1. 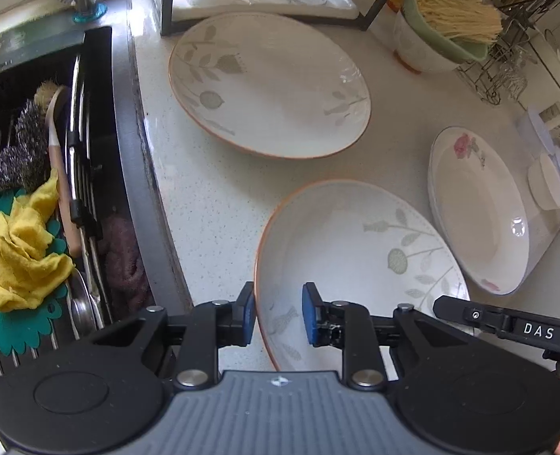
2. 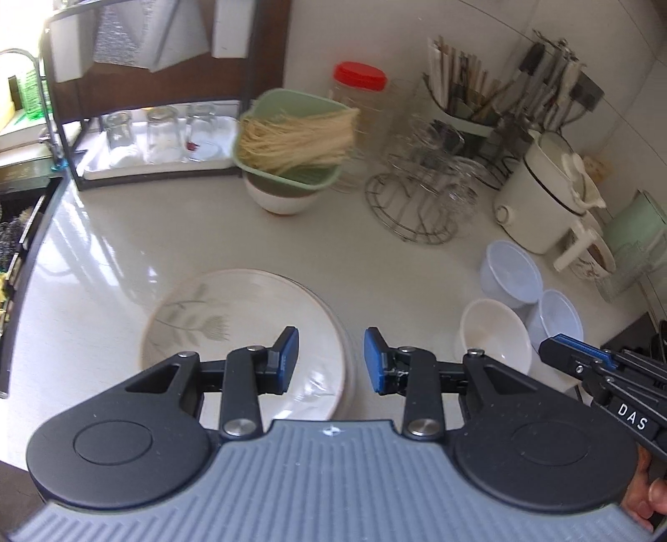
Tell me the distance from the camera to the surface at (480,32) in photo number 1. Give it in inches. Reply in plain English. The camera's distance to the surface at (480,32) in photo number 1 comes out to 10.5 inches.
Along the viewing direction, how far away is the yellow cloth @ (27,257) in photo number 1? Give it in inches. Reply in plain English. The image puts the yellow cloth @ (27,257) in photo number 1 at a depth of 7.7 inches.
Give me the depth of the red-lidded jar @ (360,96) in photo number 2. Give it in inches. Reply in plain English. The camera is separated from the red-lidded jar @ (360,96) in photo number 2 by 17.7 inches.
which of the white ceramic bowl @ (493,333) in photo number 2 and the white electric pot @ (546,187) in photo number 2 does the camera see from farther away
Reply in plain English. Of the white ceramic bowl @ (493,333) in photo number 2 and the white electric pot @ (546,187) in photo number 2, the one with the larger depth is the white electric pot.
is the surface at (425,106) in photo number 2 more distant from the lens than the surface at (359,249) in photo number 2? Yes.
